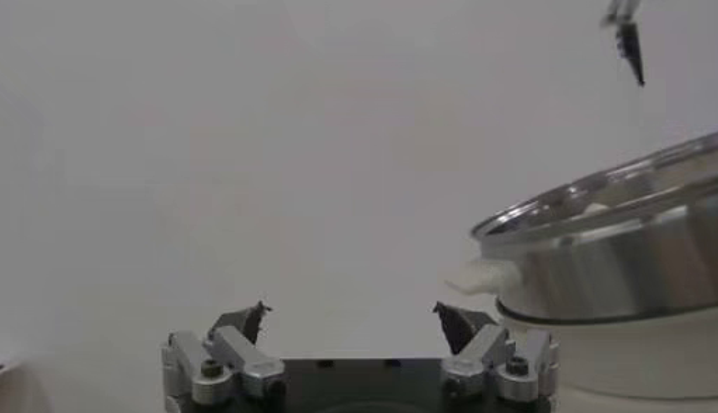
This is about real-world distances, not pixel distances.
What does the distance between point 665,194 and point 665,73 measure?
43.0 cm

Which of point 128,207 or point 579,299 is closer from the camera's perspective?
point 579,299

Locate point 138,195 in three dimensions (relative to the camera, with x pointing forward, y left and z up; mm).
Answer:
(665, 328, 16)

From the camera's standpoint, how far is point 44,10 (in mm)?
640

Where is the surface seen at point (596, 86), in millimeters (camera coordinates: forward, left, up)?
(628, -312, 158)

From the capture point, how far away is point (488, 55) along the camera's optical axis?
63.2 cm

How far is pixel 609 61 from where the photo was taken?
0.624 meters

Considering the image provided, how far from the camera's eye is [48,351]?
0.693 m

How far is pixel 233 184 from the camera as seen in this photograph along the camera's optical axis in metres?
0.661

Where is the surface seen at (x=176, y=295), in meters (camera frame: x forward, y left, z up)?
(0.679, 0.276, -0.135)

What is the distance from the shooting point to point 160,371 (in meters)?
0.692

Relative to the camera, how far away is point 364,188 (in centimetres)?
65.6

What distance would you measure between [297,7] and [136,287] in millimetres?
473

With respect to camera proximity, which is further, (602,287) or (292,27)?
(292,27)

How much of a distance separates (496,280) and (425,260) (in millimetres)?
284

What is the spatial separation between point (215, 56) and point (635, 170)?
54.4 centimetres

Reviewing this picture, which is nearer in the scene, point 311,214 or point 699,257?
point 699,257

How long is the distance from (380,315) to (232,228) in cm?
25.0

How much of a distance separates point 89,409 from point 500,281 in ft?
2.242

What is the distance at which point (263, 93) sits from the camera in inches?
25.47

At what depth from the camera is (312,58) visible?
25.21 inches
